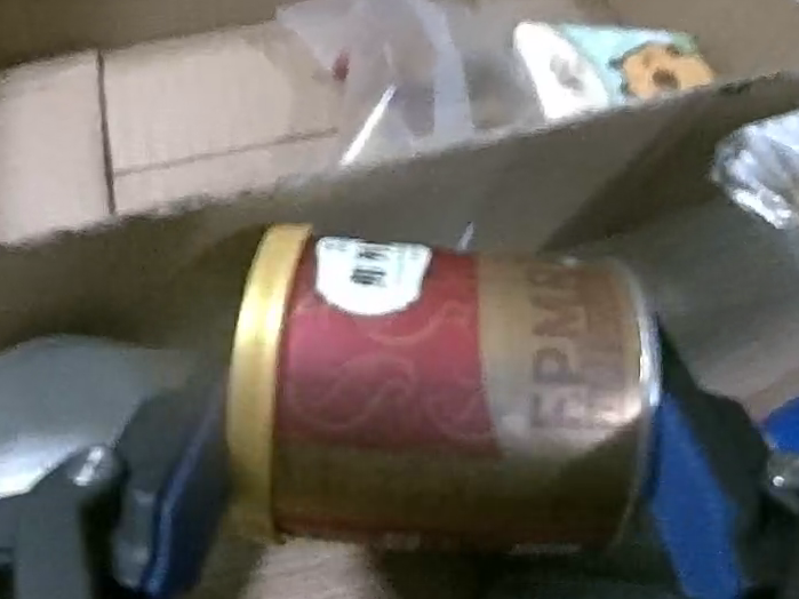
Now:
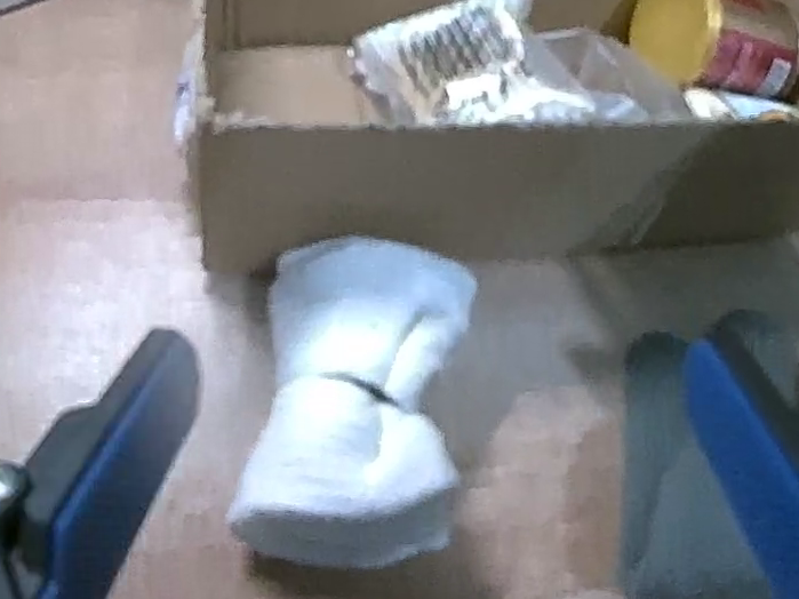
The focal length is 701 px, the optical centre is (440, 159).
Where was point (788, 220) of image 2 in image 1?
[684, 192]
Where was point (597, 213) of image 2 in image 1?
hidden
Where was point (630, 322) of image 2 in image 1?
hidden
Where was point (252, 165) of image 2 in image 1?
out of view
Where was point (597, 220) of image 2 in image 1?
hidden
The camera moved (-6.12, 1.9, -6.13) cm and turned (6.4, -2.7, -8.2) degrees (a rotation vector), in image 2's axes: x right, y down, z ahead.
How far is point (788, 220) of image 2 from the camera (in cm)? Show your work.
In image 1: (684, 192)
Lens distortion: too large to triangulate
Depth ~ 25.7 cm
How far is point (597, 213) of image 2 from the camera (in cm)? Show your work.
In image 1: hidden, so can't triangulate
Depth ~ 21.5 cm
